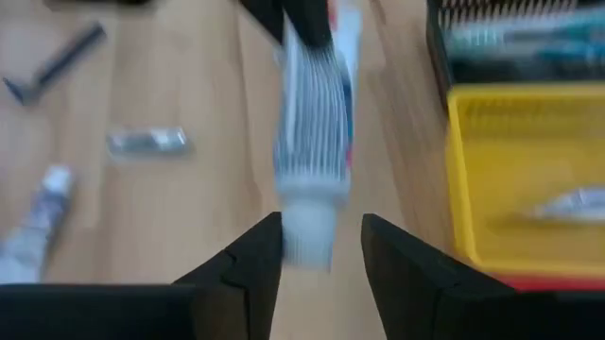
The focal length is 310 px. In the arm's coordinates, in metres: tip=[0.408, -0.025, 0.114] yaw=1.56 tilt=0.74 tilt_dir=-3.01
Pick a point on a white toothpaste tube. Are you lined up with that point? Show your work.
White toothpaste tube: at (314, 141)
Going straight down, the gripper lands at: (330, 223)
Gap right in the picture ~ -0.003 m
Gap up in the picture ~ 0.021 m
Picture right, in the arm's axes = (cos(yaw), sin(yaw)) = (cos(1.56), sin(1.56)) = (0.011, 1.000)
Picture up, in the arm's axes = (-sin(yaw), cos(yaw)) = (-1.000, 0.011)
Move = gap right * picture right + gap up * picture up = -0.003 * (0.011, 1.000) + 0.021 * (-1.000, 0.011) = (-0.021, -0.003) m
New position = tip + move = (0.408, -0.025) + (-0.021, -0.003) = (0.387, -0.028) m
Distance to move = sqrt((-0.021)**2 + (-0.003)**2) = 0.021 m
Lined up (within 0.02 m)? 0.021 >= 0.02, so no
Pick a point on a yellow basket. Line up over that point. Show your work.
Yellow basket: at (526, 147)
Going straight down, the gripper lands at: (330, 223)
Gap right in the picture ~ 0.147 m
Gap up in the picture ~ 0.080 m
Picture right, in the arm's axes = (cos(yaw), sin(yaw)) = (cos(1.56), sin(1.56)) = (0.011, 1.000)
Picture up, in the arm's axes = (-sin(yaw), cos(yaw)) = (-1.000, 0.011)
Move = gap right * picture right + gap up * picture up = 0.147 * (0.011, 1.000) + 0.080 * (-1.000, 0.011) = (-0.078, 0.148) m
New position = tip + move = (0.408, -0.025) + (-0.078, 0.148) = (0.330, 0.123) m
Distance to move = sqrt((-0.078)**2 + 0.148**2) = 0.167 m
Lined up before moving (within 0.02 m)? 0.167 >= 0.02, so no
